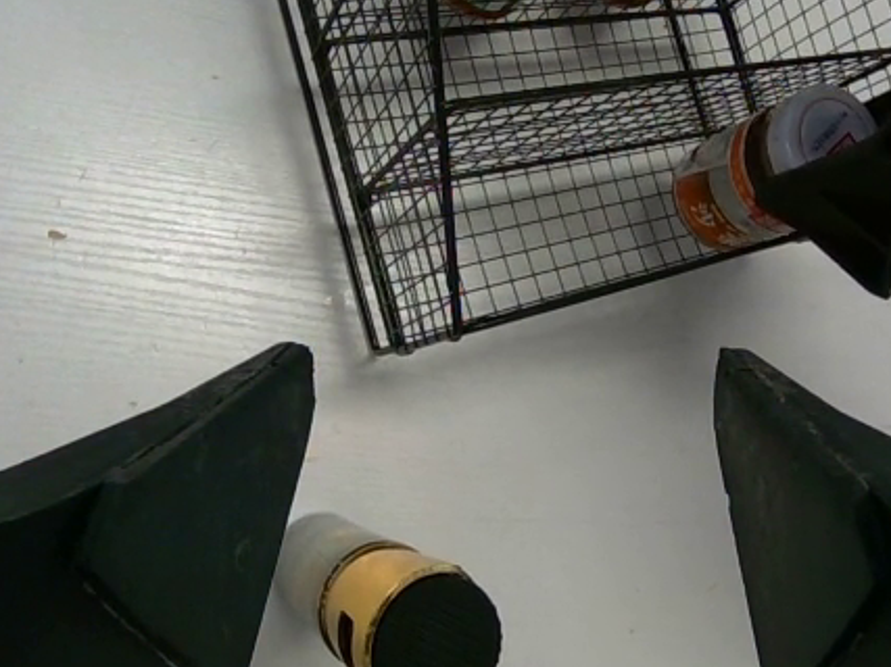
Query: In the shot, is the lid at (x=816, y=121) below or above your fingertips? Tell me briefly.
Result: The lid at (x=816, y=121) appears above the fingertips in the shot.
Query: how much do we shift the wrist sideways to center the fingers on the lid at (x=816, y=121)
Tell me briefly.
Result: 128 mm to the right, roughly.
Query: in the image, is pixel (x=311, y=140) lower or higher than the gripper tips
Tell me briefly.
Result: In the image, pixel (x=311, y=140) appears higher than the gripper tips.
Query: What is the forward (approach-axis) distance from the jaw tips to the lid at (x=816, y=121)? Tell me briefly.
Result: About 203 mm, forward only.
